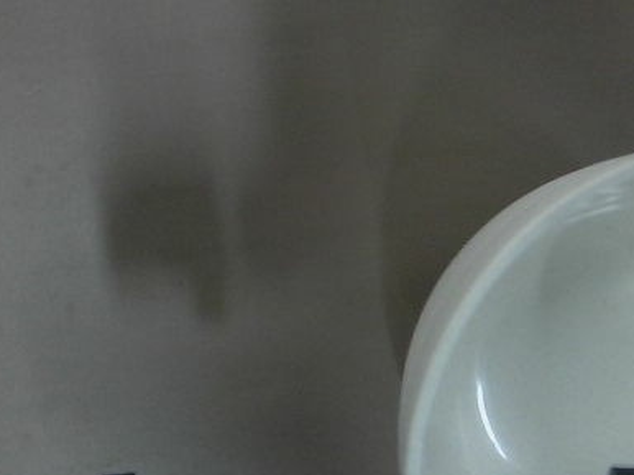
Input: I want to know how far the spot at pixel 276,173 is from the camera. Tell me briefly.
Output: It's 22.1 cm away.
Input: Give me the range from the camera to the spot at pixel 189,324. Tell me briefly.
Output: 22.7 cm, roughly.
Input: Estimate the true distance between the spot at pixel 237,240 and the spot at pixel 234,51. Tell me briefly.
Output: Best guess: 5.4 cm.
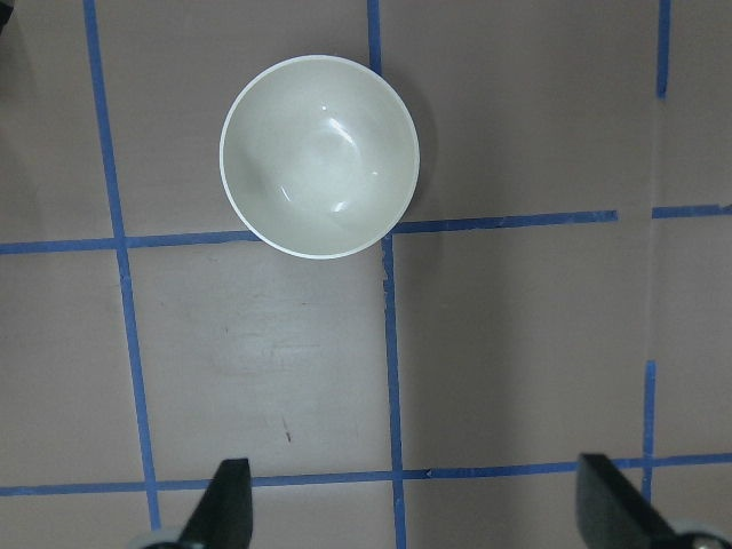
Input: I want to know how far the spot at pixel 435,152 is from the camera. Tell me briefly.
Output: It's 46.1 cm away.
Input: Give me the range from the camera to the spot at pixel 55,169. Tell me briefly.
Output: 46.5 cm, roughly.
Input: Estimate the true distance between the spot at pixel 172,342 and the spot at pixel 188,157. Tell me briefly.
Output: Best guess: 16.9 cm.
